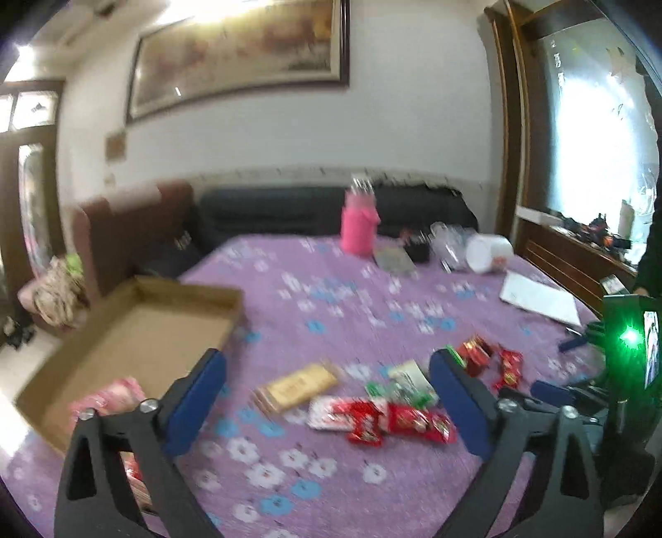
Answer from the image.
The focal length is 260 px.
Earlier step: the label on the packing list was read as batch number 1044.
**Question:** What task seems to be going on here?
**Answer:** Sorting packaged snacks into a box

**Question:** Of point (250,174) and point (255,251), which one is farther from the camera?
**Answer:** I think point (250,174).

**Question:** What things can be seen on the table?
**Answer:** Wrapped snacks, an open cardboard box, a pink bottle, a white container, a white sheet and plastic bags

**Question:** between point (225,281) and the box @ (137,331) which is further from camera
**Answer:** I think point (225,281).

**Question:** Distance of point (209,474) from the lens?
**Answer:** The camera is 138 mm from point (209,474).

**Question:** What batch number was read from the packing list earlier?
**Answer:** Batch number 1044

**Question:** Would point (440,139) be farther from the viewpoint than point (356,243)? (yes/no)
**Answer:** Yes.

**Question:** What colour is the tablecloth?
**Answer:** The tablecloth is purple with white and blue flowers.

